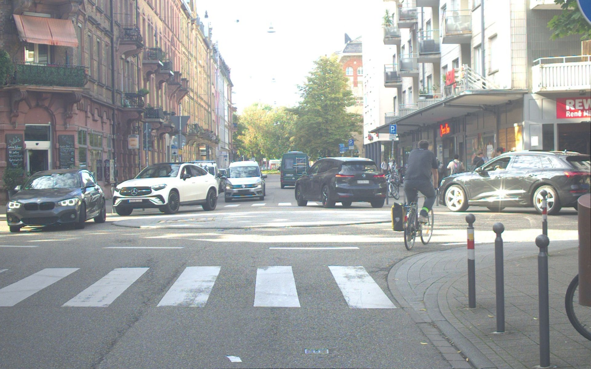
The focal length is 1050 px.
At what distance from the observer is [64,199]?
953 inches

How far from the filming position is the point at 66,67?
133 feet

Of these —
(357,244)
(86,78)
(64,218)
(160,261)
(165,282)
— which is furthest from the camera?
(86,78)

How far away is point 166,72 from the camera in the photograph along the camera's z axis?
66.6 metres

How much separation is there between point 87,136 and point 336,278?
30.3 m

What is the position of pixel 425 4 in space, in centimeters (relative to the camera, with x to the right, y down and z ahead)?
(748, -993, 5990)

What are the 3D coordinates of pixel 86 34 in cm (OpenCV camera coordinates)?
(-813, -570, 4148)

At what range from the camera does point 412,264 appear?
1540 centimetres

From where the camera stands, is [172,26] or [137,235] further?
[172,26]

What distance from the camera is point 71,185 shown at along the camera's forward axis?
25861 mm

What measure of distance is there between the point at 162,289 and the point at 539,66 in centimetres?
2473

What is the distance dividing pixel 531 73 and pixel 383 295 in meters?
24.1

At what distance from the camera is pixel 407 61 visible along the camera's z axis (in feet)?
223

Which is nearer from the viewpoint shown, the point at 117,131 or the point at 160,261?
the point at 160,261

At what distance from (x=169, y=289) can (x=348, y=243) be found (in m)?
6.90

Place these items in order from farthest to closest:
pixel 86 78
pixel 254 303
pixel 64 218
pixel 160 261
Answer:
1. pixel 86 78
2. pixel 64 218
3. pixel 160 261
4. pixel 254 303

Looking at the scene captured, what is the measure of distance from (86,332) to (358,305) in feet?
10.2

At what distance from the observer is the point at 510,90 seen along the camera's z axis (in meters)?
34.7

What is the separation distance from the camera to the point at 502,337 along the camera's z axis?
9005mm

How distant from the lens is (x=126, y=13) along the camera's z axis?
53869mm

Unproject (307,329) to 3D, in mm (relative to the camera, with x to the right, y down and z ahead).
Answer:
(127, 1356, 9646)

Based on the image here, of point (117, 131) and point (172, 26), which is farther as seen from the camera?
point (172, 26)

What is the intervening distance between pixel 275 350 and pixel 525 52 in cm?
2794
